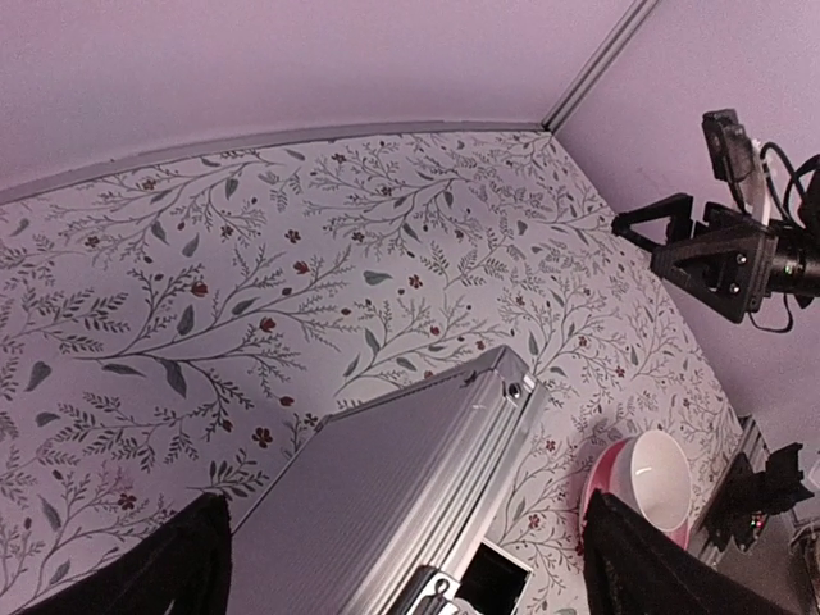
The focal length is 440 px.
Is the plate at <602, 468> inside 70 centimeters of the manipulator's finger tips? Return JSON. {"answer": true}
